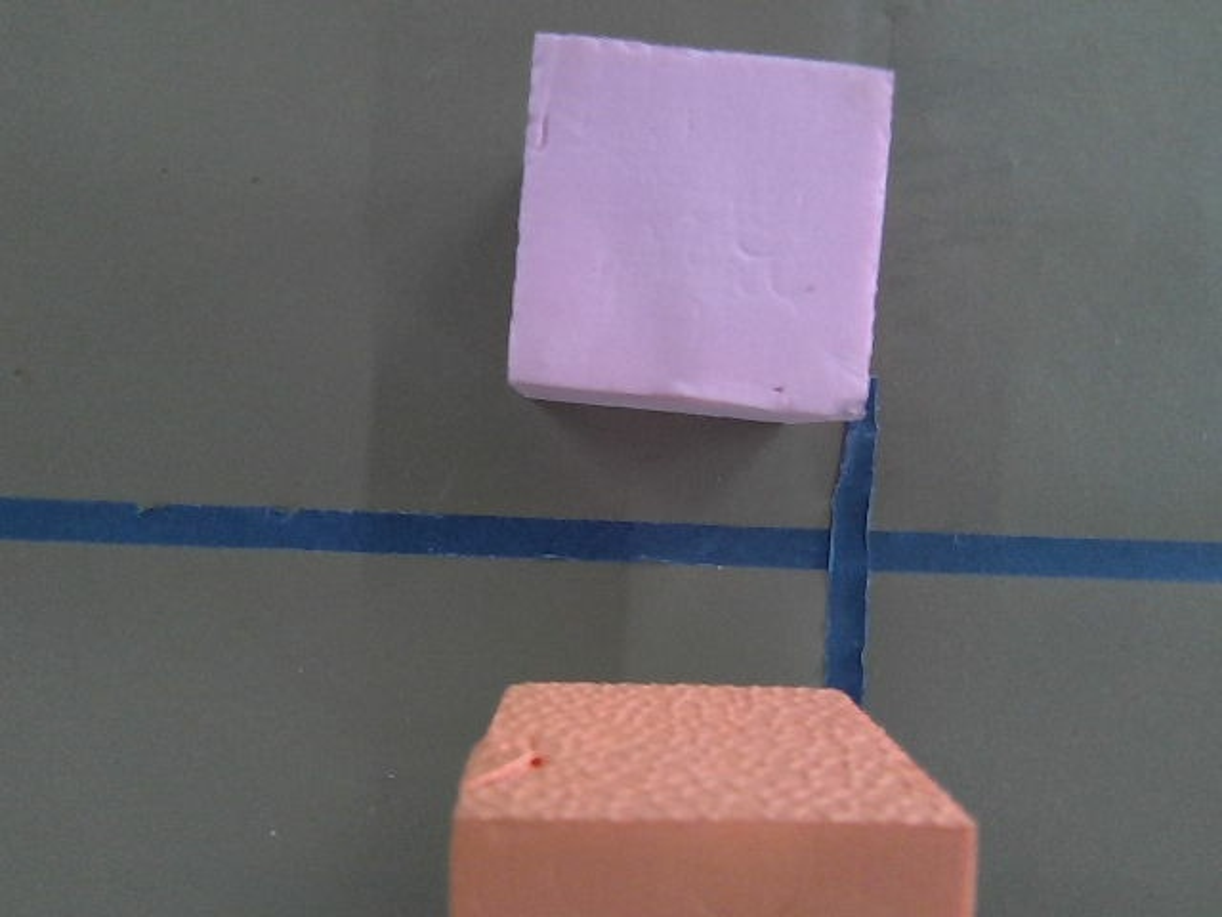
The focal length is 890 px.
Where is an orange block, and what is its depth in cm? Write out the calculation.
Pixel: (716, 809)
Opposite edges: (459, 800), (951, 800)
Size in the image = 951 - 459 = 492 px
Real size ≈ 4.9 cm
Distance from the camera = focal length * real size / size in the image = 890 * 4.9 / 492 = 8.9 cm
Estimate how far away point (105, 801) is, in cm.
20.0
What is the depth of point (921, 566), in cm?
20.9
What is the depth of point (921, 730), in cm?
21.0
